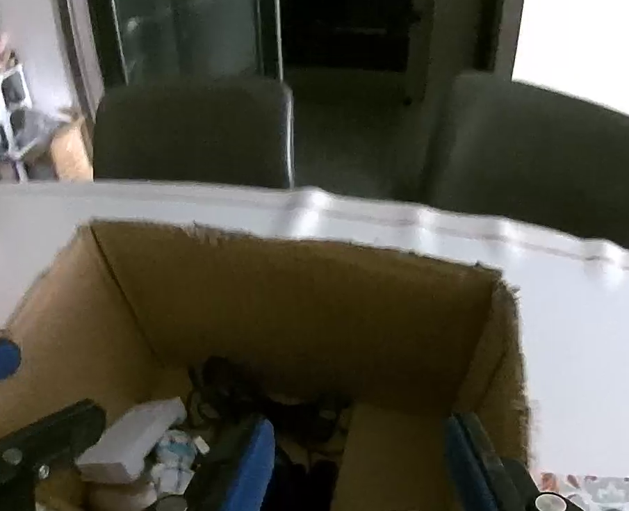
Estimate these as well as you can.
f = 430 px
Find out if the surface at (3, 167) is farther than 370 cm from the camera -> Nope
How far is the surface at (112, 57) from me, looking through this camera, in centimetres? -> 145.2 cm
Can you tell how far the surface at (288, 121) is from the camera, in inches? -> 21.1 in
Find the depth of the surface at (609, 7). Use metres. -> 0.820 m
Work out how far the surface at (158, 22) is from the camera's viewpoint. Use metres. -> 1.353 m
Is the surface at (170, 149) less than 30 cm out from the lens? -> Nope
